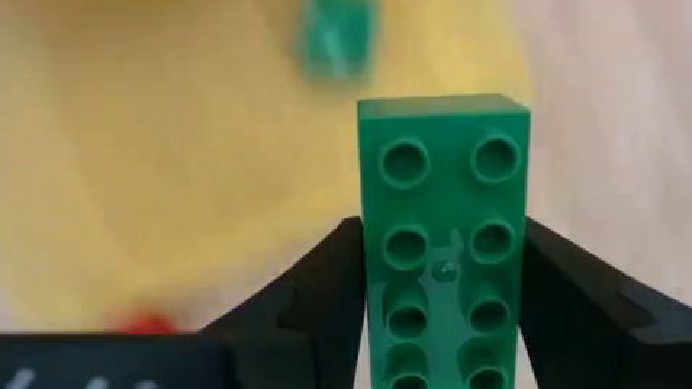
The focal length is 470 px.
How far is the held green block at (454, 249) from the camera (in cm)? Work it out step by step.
Real size: about 2.9 cm
Edges: (366, 253), (521, 247)
Size in pixels = sqrt((521 - 366)^2 + (253 - 247)^2) = 155 px
Distance from the camera = focal length * real size / size in pixels = 470 * 2.9 / 155 = 8.8 cm
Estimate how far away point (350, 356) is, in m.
0.08
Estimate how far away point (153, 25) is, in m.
0.21
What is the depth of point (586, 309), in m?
0.07
